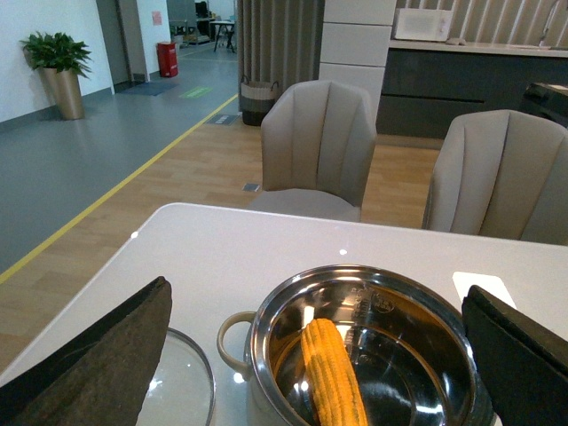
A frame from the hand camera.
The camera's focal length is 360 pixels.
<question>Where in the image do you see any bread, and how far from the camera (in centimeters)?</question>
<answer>Not in view</answer>
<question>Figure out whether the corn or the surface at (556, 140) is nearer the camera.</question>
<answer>corn</answer>
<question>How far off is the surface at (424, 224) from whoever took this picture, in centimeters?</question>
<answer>116.4</answer>
